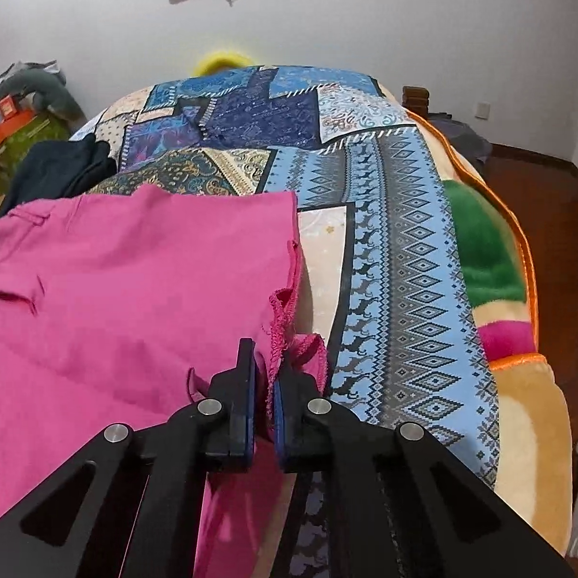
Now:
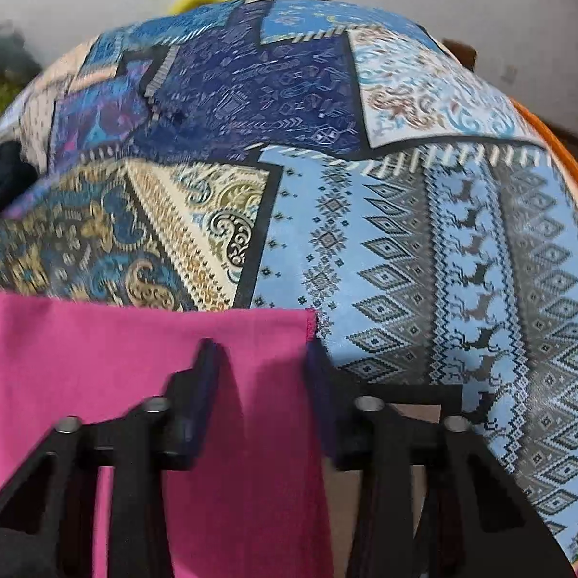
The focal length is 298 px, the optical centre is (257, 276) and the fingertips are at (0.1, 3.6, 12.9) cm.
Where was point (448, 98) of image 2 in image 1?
[361, 115]
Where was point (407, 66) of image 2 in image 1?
[344, 103]
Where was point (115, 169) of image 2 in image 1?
[196, 150]
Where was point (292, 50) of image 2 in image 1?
[286, 101]
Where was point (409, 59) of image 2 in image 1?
[346, 100]
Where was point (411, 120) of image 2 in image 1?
[341, 128]
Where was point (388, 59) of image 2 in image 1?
[335, 101]
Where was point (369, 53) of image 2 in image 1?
[326, 99]
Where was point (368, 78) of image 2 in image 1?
[324, 112]
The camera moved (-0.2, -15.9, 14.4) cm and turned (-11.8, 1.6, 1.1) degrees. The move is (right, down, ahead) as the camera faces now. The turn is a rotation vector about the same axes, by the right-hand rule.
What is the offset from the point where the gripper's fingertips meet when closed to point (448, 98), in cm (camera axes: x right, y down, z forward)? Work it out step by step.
Match in image 1: (361, 115)
Lens distortion: too large to triangulate
Estimated depth ≈ 13.9 cm
Right of the camera ≈ 12.5 cm
Down from the camera ≈ -11.7 cm
Offset = (right, down, depth) − fingertips = (12.5, -11.7, 13.9) − (0.1, 3.6, 12.9) = (12.4, -15.3, 1.0) cm
Would closing now pinch that exact spot? no
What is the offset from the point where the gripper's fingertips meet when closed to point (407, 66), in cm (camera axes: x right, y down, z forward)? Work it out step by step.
Match in image 1: (344, 103)
Lens distortion: too large to triangulate
Estimated depth ≈ 15.9 cm
Right of the camera ≈ 11.2 cm
Down from the camera ≈ -15.7 cm
Offset = (right, down, depth) − fingertips = (11.2, -15.7, 15.9) − (0.1, 3.6, 12.9) = (11.1, -19.3, 3.0) cm
Would closing now pinch that exact spot? no
